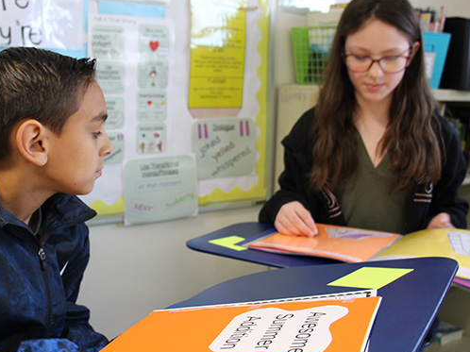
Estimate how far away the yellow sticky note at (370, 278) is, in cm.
92.1
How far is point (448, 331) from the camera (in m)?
2.613
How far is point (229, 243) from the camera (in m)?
1.444
